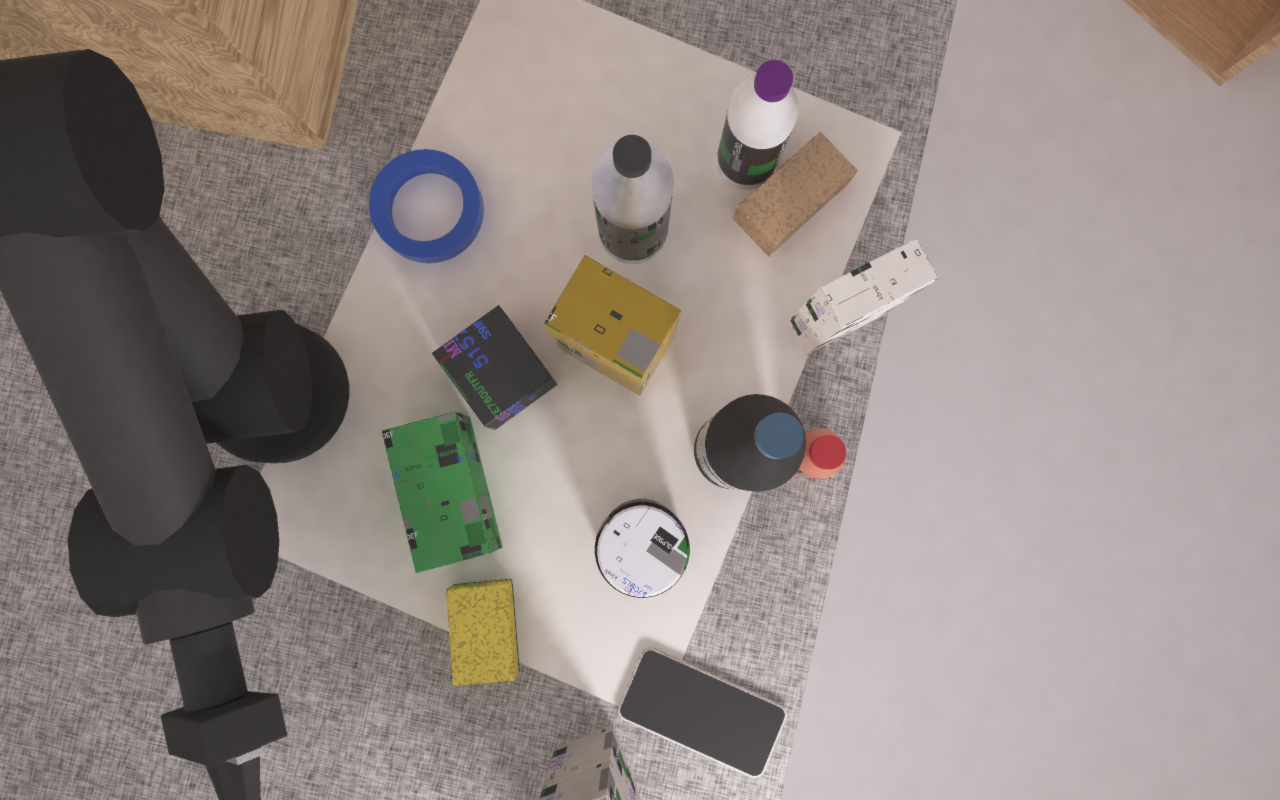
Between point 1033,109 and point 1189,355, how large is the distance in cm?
53.1

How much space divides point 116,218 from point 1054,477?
1.536 m

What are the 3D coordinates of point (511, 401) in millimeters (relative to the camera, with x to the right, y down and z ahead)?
(-118, 1, 833)

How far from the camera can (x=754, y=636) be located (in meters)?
0.877

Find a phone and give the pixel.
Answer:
(702, 712)

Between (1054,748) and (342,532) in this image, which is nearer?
(342,532)

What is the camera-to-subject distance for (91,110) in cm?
51.7

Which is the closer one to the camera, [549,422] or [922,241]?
[549,422]

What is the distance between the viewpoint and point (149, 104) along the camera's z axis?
87.0cm

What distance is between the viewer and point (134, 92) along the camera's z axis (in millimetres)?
569

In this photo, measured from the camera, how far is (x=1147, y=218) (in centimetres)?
166.8

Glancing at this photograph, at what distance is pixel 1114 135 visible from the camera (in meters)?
1.681

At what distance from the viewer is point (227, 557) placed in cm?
67.0

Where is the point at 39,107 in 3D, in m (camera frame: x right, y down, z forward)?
(-0.324, -0.158, 0.490)

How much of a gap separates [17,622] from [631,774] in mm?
609

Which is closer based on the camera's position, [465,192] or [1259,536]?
[465,192]

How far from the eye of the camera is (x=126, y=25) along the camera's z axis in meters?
0.691

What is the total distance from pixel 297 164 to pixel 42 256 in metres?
0.409
